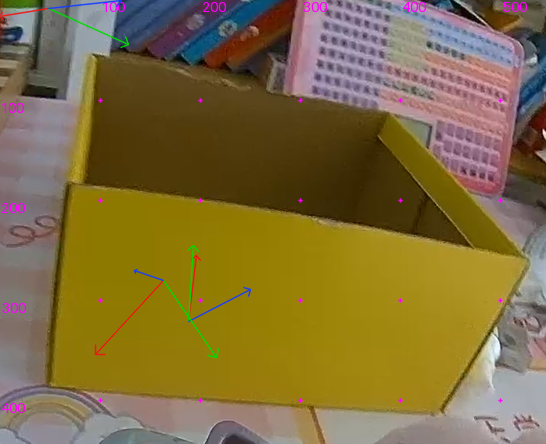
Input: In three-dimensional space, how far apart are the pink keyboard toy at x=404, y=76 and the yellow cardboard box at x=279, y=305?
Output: about 520 millimeters
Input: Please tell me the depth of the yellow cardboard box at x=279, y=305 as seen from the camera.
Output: about 304 millimeters
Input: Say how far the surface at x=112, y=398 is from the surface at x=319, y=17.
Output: about 536 millimeters
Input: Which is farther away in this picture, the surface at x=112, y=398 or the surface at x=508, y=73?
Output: the surface at x=508, y=73
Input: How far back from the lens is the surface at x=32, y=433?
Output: about 274 millimeters
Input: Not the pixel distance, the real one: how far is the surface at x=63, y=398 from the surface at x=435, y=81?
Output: about 615 millimeters
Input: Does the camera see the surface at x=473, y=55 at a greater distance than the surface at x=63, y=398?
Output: yes
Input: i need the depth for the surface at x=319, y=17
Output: about 710 millimeters
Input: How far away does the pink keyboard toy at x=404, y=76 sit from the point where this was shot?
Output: about 748 millimeters
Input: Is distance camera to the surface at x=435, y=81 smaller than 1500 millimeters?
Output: yes
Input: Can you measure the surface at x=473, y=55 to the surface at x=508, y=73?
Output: about 58 millimeters
